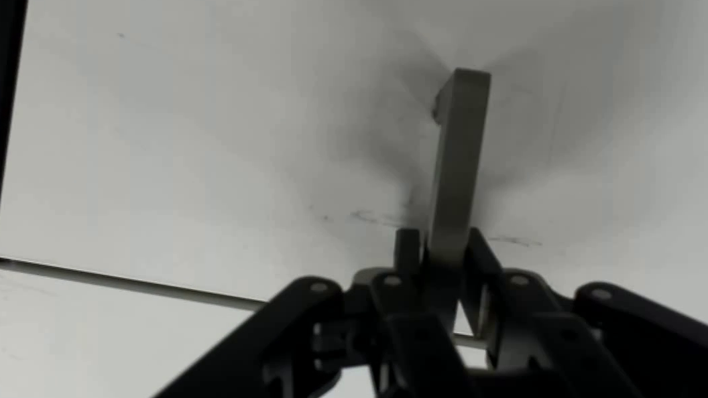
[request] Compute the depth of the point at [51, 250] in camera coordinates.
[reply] 0.187m
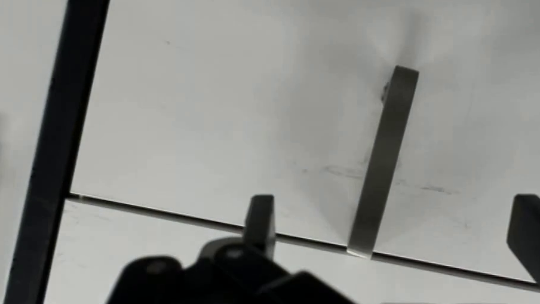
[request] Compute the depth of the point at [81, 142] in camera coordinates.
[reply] 0.251m
